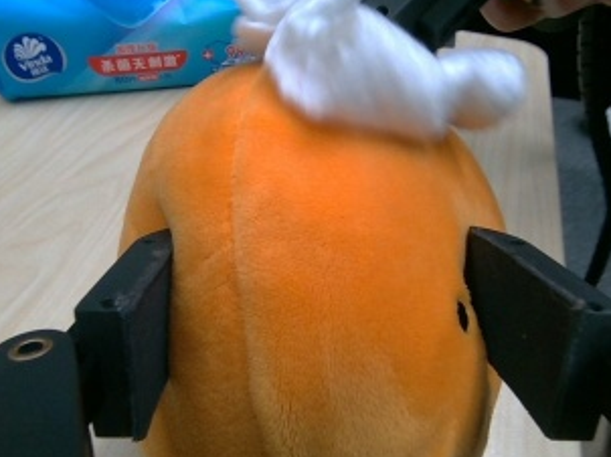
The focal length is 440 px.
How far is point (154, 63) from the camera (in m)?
0.28
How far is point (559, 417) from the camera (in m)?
0.07
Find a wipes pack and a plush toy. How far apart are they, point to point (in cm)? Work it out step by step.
Wipes pack: pixel (61, 39), depth ≈ 26.2 cm
Plush toy: pixel (312, 185), depth ≈ 7.3 cm
Offset across the image ≈ 17.6 cm
Depth offset = 26.2 - 7.3 = 18.9 cm
Distance = sqrt(offset across the image^2 + depth offset^2) = sqrt(17.6^2 + 18.9^2) = 25.8 cm
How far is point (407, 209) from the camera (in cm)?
7.8
